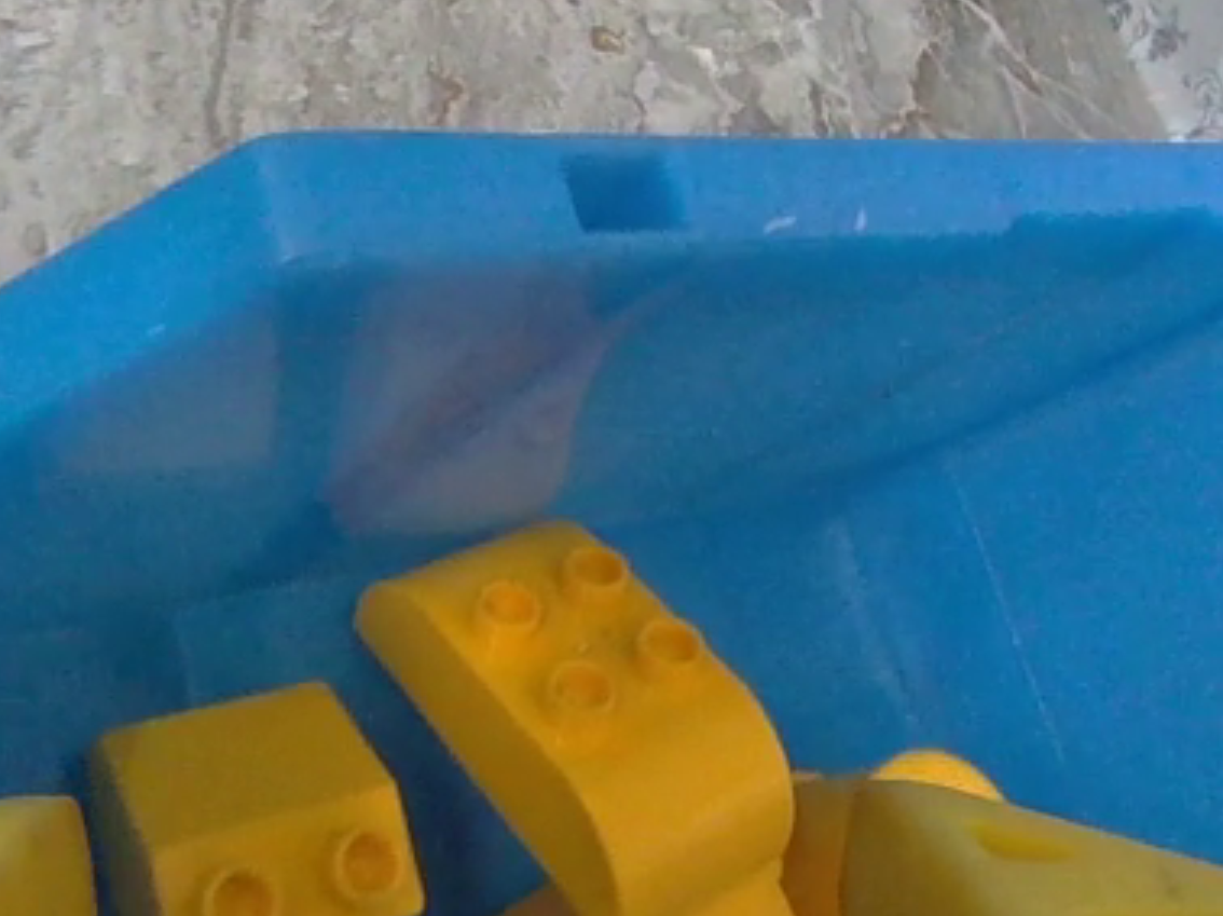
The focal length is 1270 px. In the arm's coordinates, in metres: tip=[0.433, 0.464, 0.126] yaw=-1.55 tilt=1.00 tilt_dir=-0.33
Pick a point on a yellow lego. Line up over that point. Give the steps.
Yellow lego: pixel (247, 817)
Going straight down, the gripper lands at: (235, 908)
Offset right in the picture: about 0.001 m
Offset up in the picture: about 0.009 m
Picture right, in the arm's axes = (cos(yaw), sin(yaw)) = (cos(-1.55), sin(-1.55)) = (0.021, -1.000)
Picture up, in the arm's axes = (-sin(yaw), cos(yaw)) = (1.000, 0.021)
Move = offset right * picture right + offset up * picture up = 0.001 * (0.021, -1.000) + 0.009 * (1.000, 0.021) = (0.009, -0.001) m
Goal = tip + move = (0.433, 0.464) + (0.009, -0.001) = (0.442, 0.463) m
Distance to move = sqrt(0.009^2 + (-0.001)^2) = 0.009 m
Lined up before moving (within 0.02 m)? 0.009 < 0.02, so yes
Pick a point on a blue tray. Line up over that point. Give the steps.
Blue tray: pixel (1053, 461)
Going straight down, the gripper lands at: (235, 908)
Offset right in the picture: about 0.159 m
Offset up in the picture: about 0.082 m
Picture right, in the arm's axes = (cos(yaw), sin(yaw)) = (cos(-1.55), sin(-1.55)) = (0.021, -1.000)
Picture up, in the arm's axes = (-sin(yaw), cos(yaw)) = (1.000, 0.021)
Move = offset right * picture right + offset up * picture up = 0.159 * (0.021, -1.000) + 0.082 * (1.000, 0.021) = (0.085, -0.157) m
Goal = tip + move = (0.433, 0.464) + (0.085, -0.157) = (0.518, 0.307) m
Distance to move = sqrt(0.085^2 + (-0.157)^2) = 0.179 m
Lined up before moving (within 0.02 m)? 0.179 >= 0.02, so no
